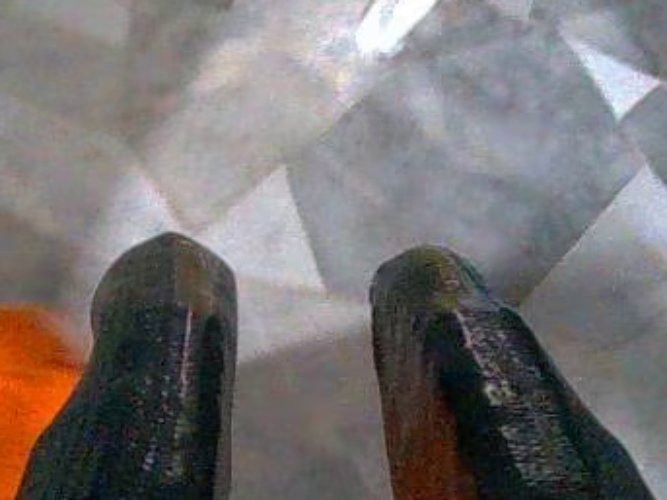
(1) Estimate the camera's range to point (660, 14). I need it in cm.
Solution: 115.8
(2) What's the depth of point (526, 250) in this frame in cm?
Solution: 91.9
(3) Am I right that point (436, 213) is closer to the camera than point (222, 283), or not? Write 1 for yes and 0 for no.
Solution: 0
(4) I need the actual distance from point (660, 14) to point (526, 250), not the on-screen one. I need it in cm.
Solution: 47.1
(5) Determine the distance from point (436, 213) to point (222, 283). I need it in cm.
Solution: 84.0
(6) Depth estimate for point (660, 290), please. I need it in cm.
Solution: 93.0
